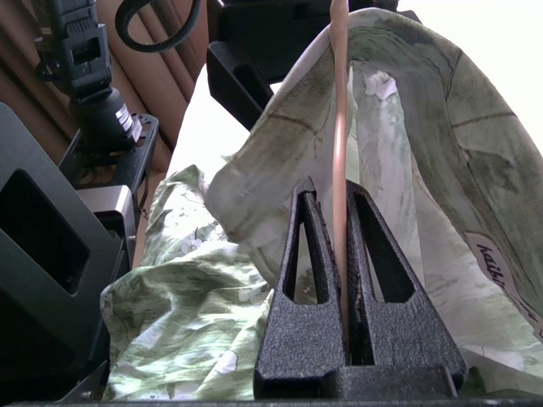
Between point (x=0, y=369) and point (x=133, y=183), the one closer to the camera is point (x=0, y=369).
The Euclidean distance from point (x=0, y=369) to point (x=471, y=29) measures 84.0 centimetres.
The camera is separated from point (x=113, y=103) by 65.0 centimetres.
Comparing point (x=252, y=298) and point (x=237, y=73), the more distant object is point (x=252, y=298).
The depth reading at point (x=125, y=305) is 41.1 centimetres.
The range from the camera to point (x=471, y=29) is 62.4 centimetres.
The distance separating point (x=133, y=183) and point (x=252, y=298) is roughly 33.9 centimetres.
